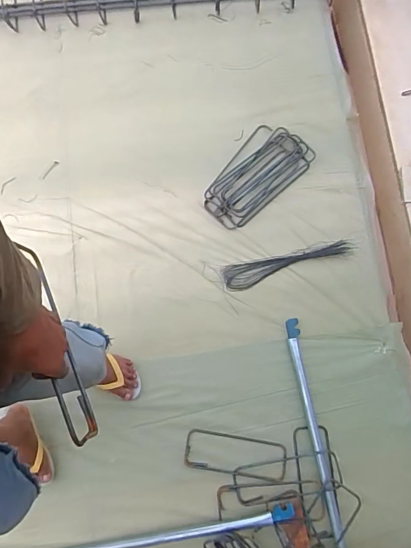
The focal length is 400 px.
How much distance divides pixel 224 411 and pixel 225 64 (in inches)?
50.35

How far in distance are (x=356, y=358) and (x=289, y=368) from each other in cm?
21.8

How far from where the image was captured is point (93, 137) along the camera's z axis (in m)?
1.475

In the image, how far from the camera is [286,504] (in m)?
1.143

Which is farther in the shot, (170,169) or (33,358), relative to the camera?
(170,169)

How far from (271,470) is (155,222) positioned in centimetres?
86.2

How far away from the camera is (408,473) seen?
3.985 feet

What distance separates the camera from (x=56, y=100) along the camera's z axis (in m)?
1.502

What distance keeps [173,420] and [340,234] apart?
32.46 inches

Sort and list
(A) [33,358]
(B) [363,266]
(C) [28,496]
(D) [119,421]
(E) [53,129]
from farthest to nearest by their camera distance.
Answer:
(E) [53,129], (B) [363,266], (D) [119,421], (C) [28,496], (A) [33,358]

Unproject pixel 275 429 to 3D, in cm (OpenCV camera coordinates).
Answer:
(21.2, 47.3, 121.0)

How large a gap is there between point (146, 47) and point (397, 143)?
1.019 meters

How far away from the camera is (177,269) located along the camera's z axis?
4.389 ft

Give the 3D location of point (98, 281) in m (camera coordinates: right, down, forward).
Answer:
(-0.368, 0.027, 1.366)

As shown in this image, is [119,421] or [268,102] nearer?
[119,421]

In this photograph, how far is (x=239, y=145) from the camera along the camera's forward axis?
1440mm

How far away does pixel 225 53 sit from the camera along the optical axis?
155.8 centimetres

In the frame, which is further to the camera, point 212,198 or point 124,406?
point 212,198

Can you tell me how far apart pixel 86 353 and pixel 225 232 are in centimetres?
71.7

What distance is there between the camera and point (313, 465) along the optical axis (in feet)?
3.853

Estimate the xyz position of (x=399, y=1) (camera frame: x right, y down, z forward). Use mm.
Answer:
(797, -1118, 1630)

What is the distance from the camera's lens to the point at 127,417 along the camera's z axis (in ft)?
3.933

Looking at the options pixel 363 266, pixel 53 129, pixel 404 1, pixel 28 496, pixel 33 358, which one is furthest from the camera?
pixel 404 1
